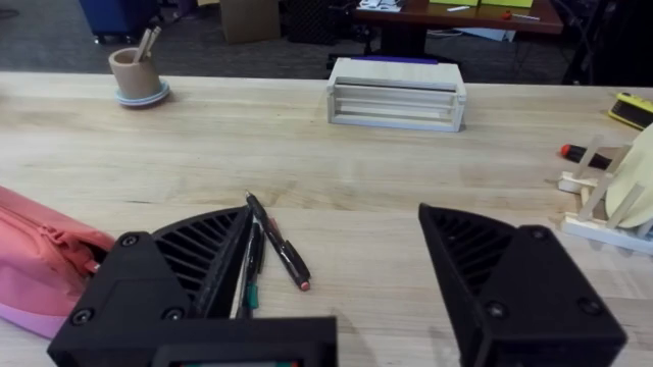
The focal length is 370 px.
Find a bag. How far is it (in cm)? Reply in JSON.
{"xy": [53, 249], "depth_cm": 25.6}
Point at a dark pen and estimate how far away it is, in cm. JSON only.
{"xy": [291, 259], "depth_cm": 33.8}
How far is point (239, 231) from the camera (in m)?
0.161
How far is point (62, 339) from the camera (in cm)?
10.0
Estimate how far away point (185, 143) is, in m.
0.495
